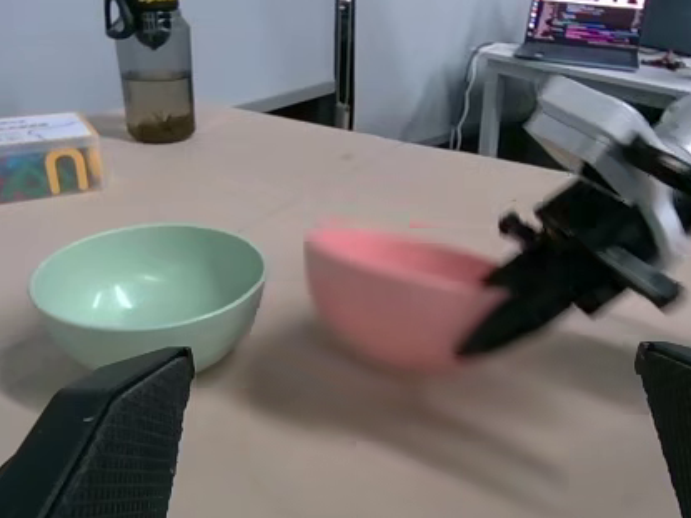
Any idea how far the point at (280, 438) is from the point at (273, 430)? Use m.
Around 0.007 m, point to point.
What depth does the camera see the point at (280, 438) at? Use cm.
33.5 cm from the camera.
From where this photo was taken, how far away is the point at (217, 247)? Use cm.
About 43.5 cm from the camera.
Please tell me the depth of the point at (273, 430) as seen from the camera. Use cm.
It's 34.0 cm away.
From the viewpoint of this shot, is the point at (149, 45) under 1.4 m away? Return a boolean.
True
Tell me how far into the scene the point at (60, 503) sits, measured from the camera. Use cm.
About 6.0 cm from the camera.
